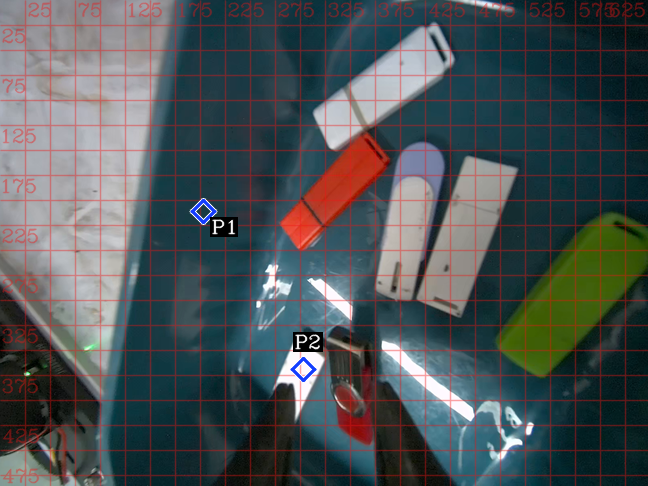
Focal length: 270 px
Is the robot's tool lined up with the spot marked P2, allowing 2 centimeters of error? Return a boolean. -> False
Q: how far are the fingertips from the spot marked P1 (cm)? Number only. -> 7.8
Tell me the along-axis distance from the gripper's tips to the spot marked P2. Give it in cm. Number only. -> 3.4
